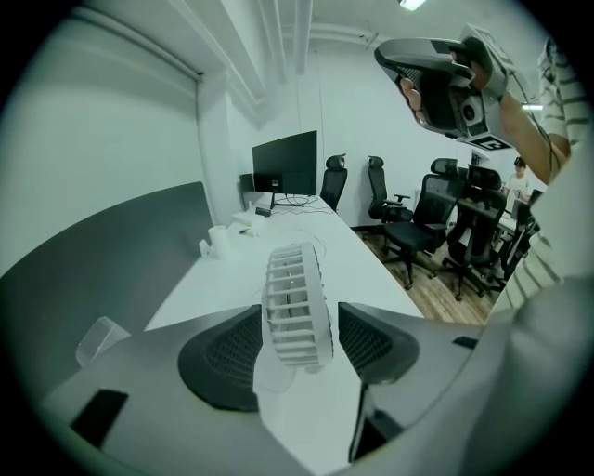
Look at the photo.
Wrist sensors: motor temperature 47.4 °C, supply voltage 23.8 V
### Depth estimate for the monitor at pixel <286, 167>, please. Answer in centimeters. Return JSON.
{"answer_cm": 81.7}

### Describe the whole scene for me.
This is a fisheye view of an office, with a gripper holding a white, slatted round object over a long white desk. A dark screen stands further along the desk, and several office chairs are on the wood-look floor to the right. A person's hand holds another device at the upper right, and someone else is in the background.

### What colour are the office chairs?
Black

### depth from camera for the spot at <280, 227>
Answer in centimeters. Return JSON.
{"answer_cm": 63.8}

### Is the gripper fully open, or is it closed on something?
Closed on something

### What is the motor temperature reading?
The motor temperature is 47.4 °C.

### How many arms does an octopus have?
An octopus has eight arms.

